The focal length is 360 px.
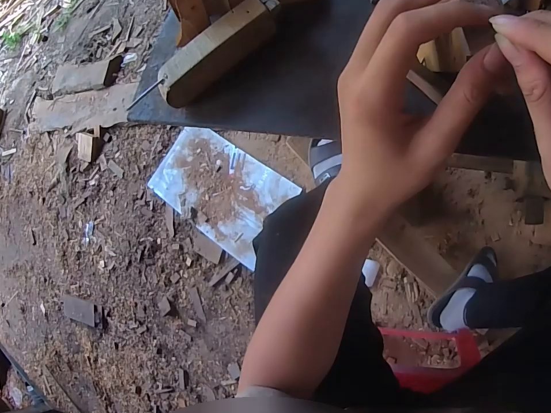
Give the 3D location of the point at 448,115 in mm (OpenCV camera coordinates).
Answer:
(88, -47, 163)

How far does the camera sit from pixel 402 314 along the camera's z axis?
3.244 feet

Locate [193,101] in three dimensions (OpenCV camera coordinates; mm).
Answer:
(-81, -94, 319)

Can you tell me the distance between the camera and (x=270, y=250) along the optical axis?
37.8cm

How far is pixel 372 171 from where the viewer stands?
0.202 m

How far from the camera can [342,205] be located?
9.18 inches

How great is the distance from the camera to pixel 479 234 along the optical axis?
0.921 m

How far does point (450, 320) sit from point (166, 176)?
1.071 m

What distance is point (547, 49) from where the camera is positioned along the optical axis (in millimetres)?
103

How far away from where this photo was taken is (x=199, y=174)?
127.9 cm

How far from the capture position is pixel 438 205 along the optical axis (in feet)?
3.244

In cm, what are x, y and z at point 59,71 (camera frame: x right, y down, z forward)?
(-131.7, -68.1, 167.8)

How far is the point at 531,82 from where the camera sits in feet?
0.410
